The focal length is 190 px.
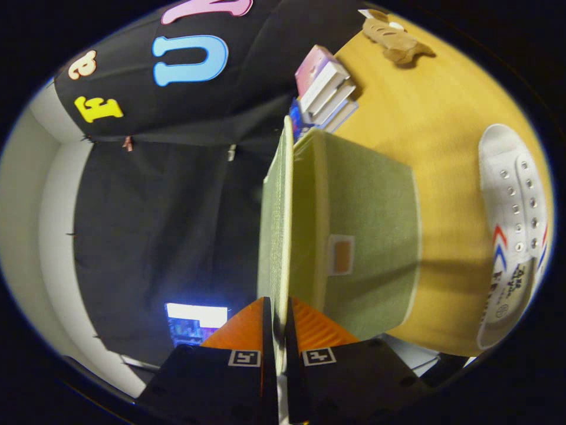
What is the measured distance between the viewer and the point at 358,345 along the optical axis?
6.0 cm

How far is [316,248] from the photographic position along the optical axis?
0.165 meters

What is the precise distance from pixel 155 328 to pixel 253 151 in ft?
4.485

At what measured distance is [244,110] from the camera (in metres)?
0.815

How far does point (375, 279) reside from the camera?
0.184m

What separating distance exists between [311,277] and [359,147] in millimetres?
171

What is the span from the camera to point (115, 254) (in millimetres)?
776

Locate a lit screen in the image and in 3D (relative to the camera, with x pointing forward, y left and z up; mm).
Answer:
[196, 323], at (743, 429, -634)

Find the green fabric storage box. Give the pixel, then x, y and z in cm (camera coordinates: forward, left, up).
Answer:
[365,236], at (18.5, -8.5, -2.7)

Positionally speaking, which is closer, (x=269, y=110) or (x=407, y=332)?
(x=407, y=332)

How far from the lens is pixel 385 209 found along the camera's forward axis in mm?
202

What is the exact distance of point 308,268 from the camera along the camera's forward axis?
0.166m

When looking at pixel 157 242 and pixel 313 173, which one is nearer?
pixel 313 173

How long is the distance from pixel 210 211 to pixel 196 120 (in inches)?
22.64

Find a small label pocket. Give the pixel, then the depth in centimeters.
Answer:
[341, 254], 17.1 centimeters

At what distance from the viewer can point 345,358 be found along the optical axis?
53 mm

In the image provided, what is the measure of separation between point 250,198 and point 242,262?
408 mm

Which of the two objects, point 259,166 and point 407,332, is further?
point 259,166

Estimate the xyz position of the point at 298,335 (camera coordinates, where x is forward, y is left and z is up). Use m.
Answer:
(0.082, -0.009, -0.074)

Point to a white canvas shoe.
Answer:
(513,230)

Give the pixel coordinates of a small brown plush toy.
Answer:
[394,36]

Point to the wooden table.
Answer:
(442, 118)

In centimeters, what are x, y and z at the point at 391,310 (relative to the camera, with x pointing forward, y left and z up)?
(19.2, -14.3, -14.4)
